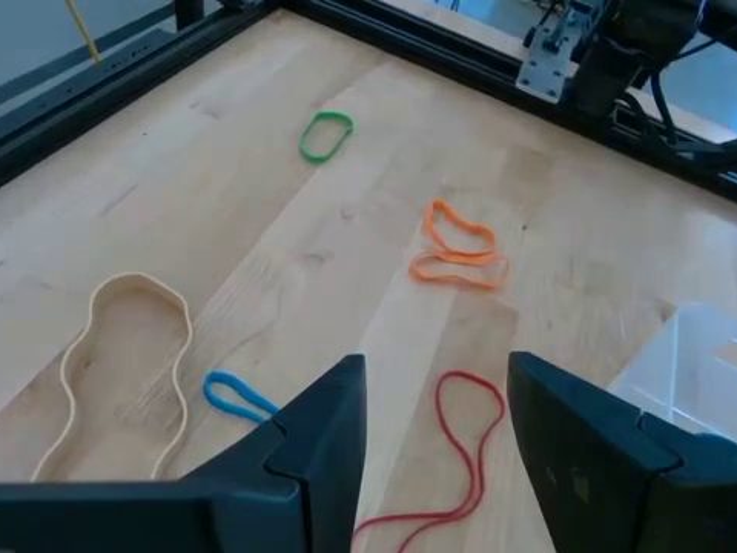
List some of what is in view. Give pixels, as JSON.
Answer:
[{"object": "red rubber band", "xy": [459, 444]}]

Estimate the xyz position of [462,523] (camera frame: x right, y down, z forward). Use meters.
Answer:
(0.050, 0.130, 0.258)

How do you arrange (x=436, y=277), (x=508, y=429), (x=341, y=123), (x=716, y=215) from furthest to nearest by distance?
(x=716, y=215) → (x=341, y=123) → (x=436, y=277) → (x=508, y=429)

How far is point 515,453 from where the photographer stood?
28.8 cm

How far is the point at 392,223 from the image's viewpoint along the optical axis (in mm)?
388

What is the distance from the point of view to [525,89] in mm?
532

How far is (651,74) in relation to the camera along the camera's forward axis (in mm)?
493

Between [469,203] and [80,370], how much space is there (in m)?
0.306

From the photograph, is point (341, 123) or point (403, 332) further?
point (341, 123)

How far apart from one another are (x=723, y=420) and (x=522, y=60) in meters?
0.430

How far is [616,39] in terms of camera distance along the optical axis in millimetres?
471

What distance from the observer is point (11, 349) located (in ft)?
0.877

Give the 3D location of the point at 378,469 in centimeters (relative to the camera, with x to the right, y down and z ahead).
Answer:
(0.5, 10.4, 26.7)

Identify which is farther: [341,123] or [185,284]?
[341,123]

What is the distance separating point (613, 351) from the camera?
1.161ft

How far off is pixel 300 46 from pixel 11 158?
30.0 centimetres

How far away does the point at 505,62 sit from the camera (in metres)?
0.564

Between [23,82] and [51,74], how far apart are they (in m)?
0.105
